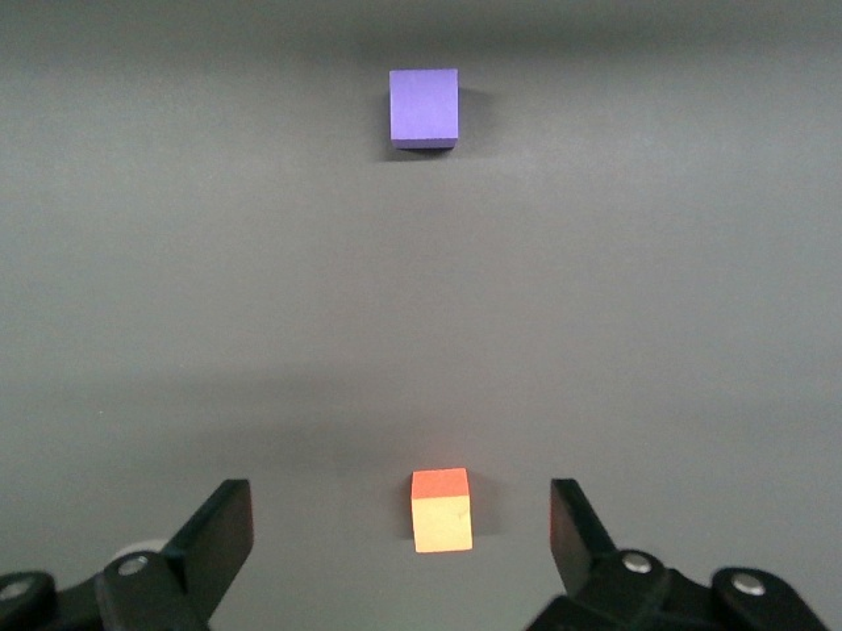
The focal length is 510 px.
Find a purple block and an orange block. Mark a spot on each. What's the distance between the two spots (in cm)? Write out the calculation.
Purple block: pixel (424, 108), depth: about 46.3 cm
Orange block: pixel (442, 512), depth: about 52.6 cm
Gap in the image plane: about 39.3 cm
Depth gap = 52.6 - 46.3 = 6.3 cm
Straight-line distance = sqrt(gap in the image plane^2 + depth gap^2) = sqrt(39.3^2 + 6.3^2) = 39.8 cm
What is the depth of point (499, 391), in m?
0.566
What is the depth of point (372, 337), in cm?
55.7
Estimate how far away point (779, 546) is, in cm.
59.4
